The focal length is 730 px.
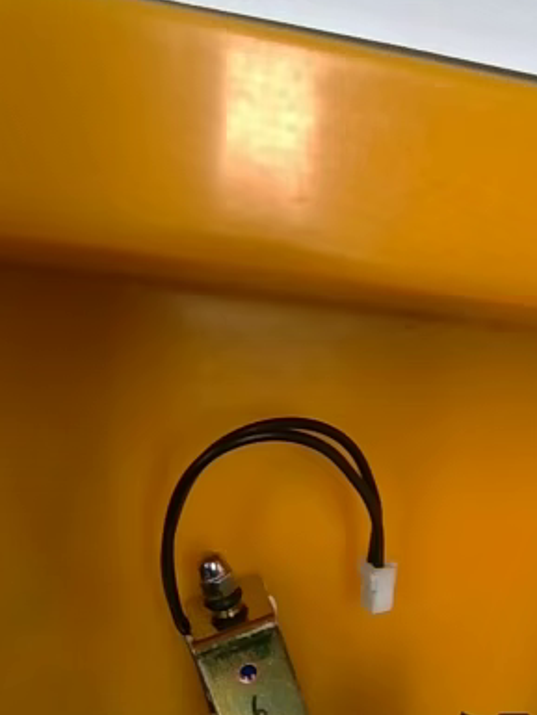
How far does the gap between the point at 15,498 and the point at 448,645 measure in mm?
81

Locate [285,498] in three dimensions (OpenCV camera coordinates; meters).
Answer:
(0.003, 0.024, 0.122)

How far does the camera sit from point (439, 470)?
12.6 cm

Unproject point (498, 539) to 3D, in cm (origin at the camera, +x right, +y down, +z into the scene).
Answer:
(4.2, 3.3, 13.0)

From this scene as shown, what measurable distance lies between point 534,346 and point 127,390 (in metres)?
0.070

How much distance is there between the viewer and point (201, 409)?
118 mm

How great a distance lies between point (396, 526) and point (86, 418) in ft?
0.183

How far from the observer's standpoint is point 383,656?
12.9 cm

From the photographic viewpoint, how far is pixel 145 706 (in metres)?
0.123

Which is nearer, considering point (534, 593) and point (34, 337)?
point (34, 337)

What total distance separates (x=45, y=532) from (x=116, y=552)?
12 millimetres

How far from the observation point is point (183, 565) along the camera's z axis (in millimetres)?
121

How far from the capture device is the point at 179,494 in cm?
11.9

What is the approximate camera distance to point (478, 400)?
0.126 metres

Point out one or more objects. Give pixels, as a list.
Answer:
- bin (428,229)

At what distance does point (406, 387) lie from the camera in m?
0.123
